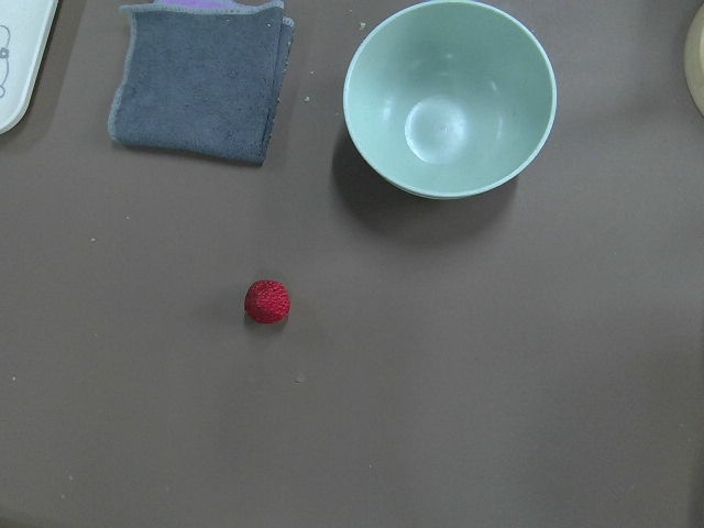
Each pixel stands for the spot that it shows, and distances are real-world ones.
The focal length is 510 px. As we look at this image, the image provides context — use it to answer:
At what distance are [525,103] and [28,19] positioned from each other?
40.6 cm

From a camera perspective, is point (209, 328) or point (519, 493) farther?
point (209, 328)

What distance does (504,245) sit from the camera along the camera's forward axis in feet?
1.191

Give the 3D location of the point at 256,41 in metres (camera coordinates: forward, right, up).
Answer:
(0.391, -0.074, 0.170)

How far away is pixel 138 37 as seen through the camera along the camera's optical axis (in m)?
0.402

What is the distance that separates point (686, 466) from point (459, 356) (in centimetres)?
16.2

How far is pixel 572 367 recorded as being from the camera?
0.347 m

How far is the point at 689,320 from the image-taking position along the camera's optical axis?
34.5 cm

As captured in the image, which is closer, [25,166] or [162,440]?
[162,440]

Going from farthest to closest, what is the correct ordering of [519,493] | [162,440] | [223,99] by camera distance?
[223,99] > [162,440] > [519,493]

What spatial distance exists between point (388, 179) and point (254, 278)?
0.419 feet

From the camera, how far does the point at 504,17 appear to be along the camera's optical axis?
1.078 feet

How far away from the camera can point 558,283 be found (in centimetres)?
35.6

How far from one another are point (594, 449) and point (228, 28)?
0.405m

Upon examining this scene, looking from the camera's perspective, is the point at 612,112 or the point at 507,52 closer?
the point at 507,52

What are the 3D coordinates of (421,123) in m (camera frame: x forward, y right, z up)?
(0.376, 0.051, 0.102)

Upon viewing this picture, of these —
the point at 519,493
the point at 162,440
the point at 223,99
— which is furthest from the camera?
the point at 223,99

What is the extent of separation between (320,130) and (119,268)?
185mm

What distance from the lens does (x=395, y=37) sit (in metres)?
0.347

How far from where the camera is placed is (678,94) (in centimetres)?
36.8

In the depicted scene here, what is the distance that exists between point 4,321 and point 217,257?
0.171m

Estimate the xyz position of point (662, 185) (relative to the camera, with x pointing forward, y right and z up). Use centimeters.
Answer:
(36.0, 21.9, 5.5)

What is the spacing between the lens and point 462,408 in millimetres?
350
